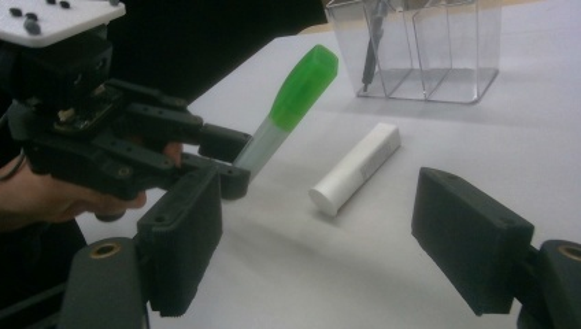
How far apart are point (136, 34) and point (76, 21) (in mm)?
861

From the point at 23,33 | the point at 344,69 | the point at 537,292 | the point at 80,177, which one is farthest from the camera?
the point at 344,69

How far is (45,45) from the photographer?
15.1 centimetres

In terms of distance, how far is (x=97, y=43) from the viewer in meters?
0.178

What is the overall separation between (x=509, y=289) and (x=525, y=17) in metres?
0.375

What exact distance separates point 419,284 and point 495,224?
0.114m

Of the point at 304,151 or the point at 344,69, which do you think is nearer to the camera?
the point at 304,151

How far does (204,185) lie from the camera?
3.35 inches

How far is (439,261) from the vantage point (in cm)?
8.8

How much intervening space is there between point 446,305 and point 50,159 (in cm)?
22.3

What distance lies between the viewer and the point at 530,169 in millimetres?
188

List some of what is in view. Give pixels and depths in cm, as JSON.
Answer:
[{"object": "highlighter", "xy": [295, 96], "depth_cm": 14.1}, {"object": "white stick-shaped block", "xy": [356, 167], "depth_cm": 22.2}]

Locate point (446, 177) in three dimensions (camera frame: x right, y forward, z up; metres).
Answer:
(0.047, 0.089, -0.004)

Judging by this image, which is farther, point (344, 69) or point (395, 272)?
point (344, 69)

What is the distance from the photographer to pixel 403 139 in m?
0.256

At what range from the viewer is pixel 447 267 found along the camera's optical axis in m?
0.084

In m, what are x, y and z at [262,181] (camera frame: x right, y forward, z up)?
(-0.027, 0.290, -0.017)

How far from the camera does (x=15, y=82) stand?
0.480 feet
